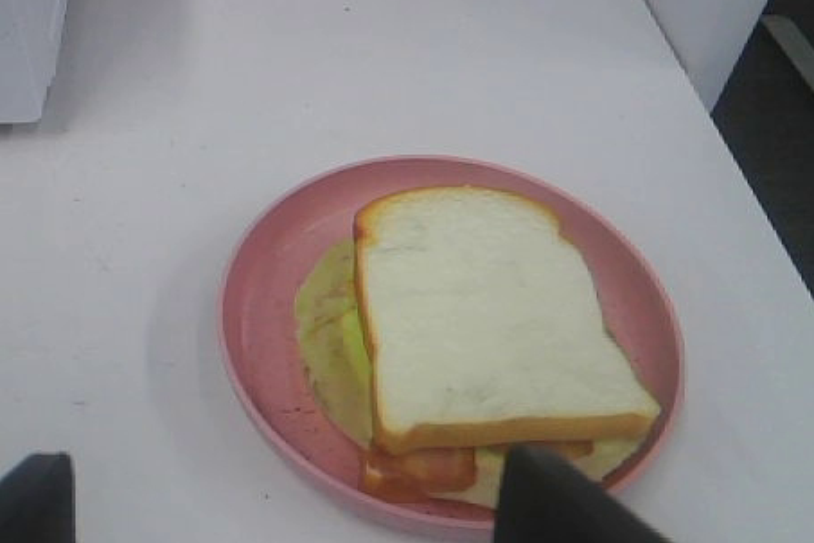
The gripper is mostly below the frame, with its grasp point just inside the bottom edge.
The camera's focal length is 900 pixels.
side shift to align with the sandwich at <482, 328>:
Right: 8.7 cm
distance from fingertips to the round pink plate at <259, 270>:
32.3 cm
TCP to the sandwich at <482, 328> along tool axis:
23.9 cm
